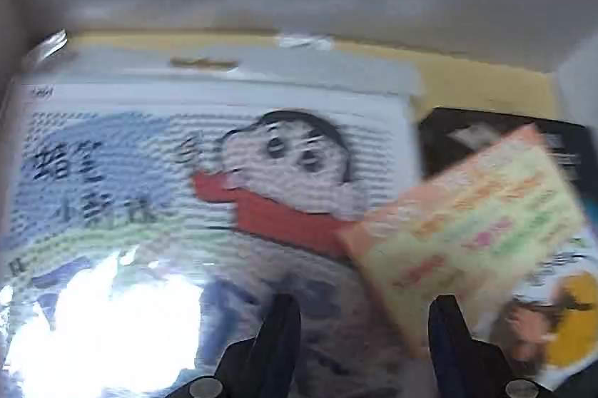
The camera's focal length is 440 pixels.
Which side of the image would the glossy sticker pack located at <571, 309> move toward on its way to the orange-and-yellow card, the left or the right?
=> left
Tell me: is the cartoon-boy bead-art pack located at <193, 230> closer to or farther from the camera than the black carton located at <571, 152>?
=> closer
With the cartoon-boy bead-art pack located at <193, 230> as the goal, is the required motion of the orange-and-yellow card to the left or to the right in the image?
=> left
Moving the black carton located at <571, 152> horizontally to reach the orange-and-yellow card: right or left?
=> left
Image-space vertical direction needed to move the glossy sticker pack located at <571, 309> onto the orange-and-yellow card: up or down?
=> up
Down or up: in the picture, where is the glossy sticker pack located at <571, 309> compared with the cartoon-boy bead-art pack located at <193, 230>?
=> down
